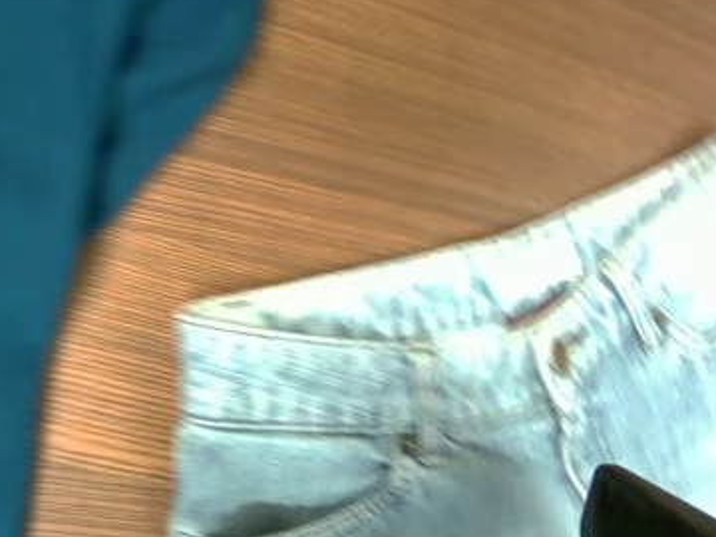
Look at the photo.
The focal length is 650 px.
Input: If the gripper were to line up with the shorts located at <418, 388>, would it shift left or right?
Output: That's right.
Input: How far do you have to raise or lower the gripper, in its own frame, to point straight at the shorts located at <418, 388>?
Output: Shift 4.5 inches down.
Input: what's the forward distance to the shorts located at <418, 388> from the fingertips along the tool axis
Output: 7.0 inches along the approach axis.
